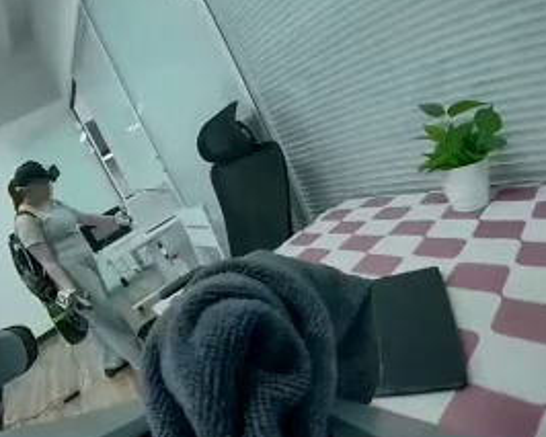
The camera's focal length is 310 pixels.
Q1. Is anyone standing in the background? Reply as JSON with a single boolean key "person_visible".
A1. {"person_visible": true}

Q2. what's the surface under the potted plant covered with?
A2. A reddish and white checkered cloth

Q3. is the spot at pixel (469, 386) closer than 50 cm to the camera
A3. Yes

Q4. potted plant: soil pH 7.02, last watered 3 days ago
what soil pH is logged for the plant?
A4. pH 7.02

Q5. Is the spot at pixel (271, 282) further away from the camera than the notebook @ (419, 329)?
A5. No

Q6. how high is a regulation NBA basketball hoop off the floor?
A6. 10 feet (about 3.05 m)

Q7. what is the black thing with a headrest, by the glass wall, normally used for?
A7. It's a chair for sitting on, usually at a desk.

